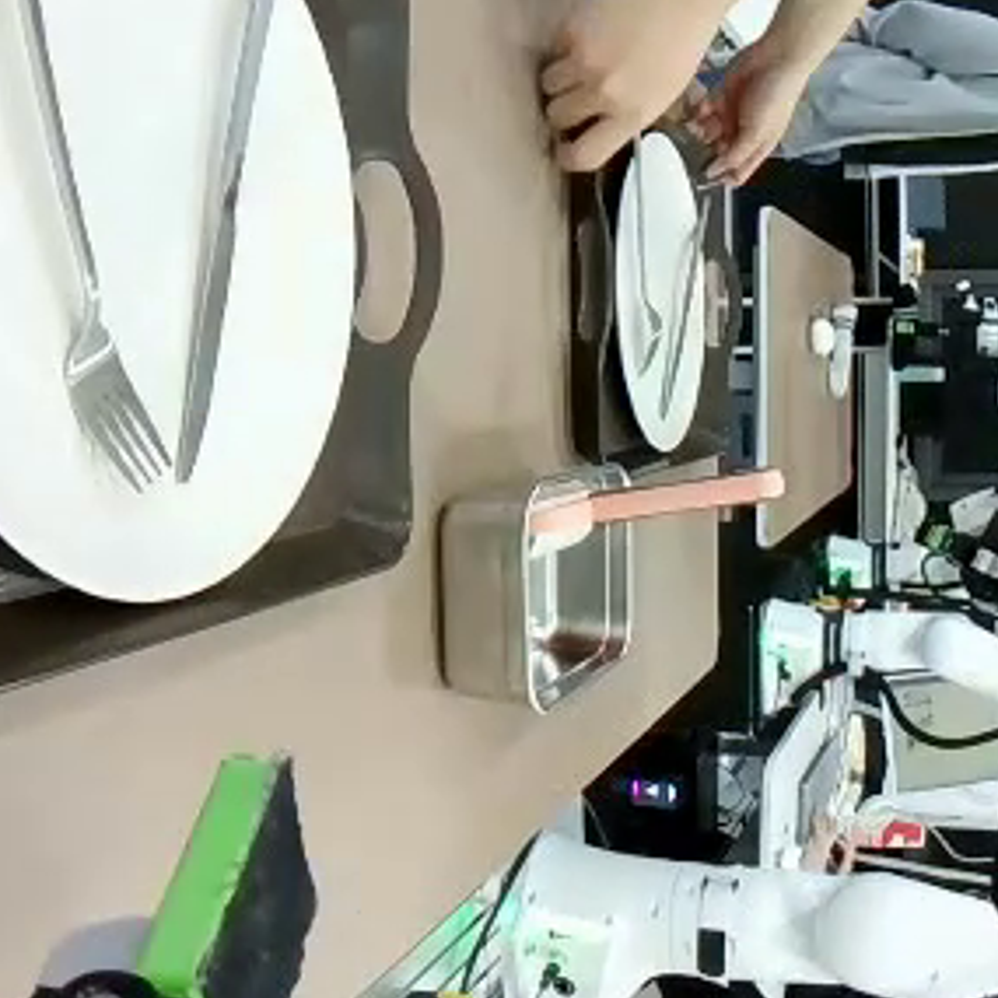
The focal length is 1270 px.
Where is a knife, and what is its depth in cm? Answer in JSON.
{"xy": [215, 253], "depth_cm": 44.6}
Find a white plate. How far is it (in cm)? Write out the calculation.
Location: (646, 260)
Endpoints: (661, 134), (661, 449)
Span in the image = 449 − 134 = 315 px
Real span ≈ 25.7 cm
Depth = focal length × real span / span in the image = 1270 × 25.7 / 315 = 103.6 cm
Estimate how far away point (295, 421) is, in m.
0.49
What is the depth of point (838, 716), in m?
2.68
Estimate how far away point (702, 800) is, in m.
2.49
